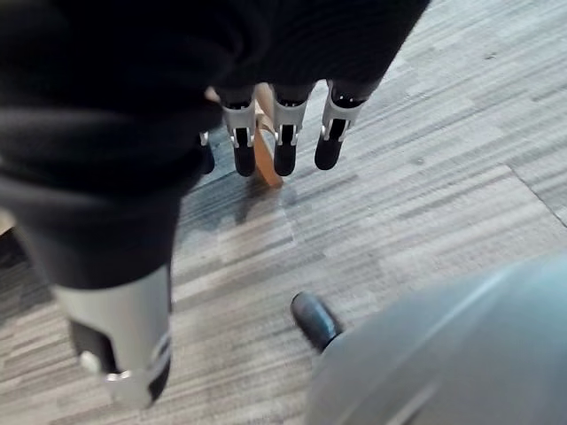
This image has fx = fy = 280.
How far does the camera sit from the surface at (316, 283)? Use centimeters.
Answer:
From the look of it, the surface at (316, 283) is 57.9 cm from the camera.
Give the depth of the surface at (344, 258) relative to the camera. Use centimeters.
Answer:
The picture puts the surface at (344, 258) at a depth of 58.5 cm.
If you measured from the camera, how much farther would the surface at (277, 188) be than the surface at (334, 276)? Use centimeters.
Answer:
The depth offset of the surface at (277, 188) relative to the surface at (334, 276) is 13.6 cm.
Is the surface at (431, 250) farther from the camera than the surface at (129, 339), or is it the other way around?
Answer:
Of the surface at (431, 250) and the surface at (129, 339), the one farther from the camera is the surface at (431, 250).
